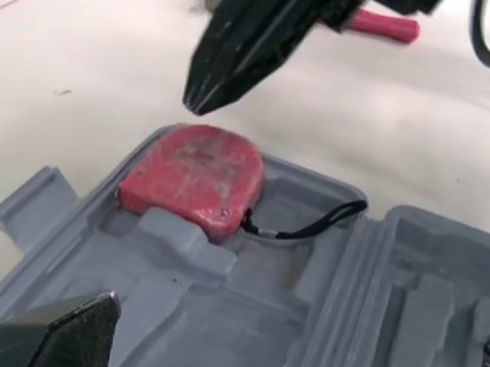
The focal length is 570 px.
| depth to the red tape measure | 11 inches |
